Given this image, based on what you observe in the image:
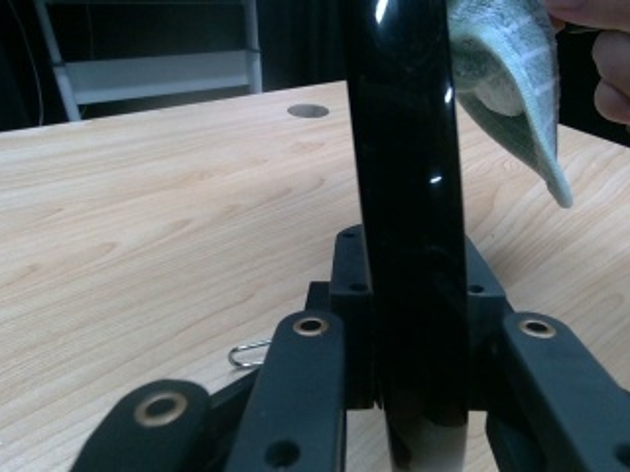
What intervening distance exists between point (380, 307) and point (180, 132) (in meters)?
0.416

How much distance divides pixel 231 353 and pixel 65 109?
5.569 feet

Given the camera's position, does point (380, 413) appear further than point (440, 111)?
Yes

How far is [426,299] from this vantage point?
6.6 cm

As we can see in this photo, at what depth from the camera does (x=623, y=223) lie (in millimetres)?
321

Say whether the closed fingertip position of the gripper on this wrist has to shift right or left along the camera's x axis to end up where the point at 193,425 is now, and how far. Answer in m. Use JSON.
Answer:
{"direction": "left", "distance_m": 0.036}

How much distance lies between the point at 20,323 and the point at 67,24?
1.684 metres

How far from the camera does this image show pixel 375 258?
0.067 metres

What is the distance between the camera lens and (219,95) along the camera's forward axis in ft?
6.277

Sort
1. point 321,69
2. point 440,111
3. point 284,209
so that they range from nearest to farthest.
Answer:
point 440,111, point 284,209, point 321,69

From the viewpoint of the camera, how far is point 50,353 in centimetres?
21.4

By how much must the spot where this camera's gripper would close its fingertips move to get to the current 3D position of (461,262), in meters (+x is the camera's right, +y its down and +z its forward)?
(0.002, -0.003, -0.046)

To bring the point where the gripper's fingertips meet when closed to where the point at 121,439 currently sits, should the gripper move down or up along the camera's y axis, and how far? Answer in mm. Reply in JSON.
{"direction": "down", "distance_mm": 17}

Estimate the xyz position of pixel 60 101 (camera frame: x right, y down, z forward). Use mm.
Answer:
(-910, -485, 1625)

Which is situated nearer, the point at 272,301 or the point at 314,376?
the point at 314,376

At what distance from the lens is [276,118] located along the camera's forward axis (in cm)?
48.4

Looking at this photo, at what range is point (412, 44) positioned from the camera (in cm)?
5.9

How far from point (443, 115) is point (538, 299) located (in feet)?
0.742

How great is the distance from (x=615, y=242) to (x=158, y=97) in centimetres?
185.5

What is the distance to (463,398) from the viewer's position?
7.0 cm

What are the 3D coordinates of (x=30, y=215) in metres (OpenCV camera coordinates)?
(-0.194, -0.014, 0.312)

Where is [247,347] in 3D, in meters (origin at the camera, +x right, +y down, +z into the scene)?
(-0.033, 0.056, 0.218)

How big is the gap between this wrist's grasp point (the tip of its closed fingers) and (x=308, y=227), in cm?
19.7

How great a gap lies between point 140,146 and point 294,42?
69.00 inches

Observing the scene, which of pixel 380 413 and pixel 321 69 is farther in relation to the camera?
pixel 321 69

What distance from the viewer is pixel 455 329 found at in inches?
2.63

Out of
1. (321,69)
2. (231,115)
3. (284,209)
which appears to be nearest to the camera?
(284,209)
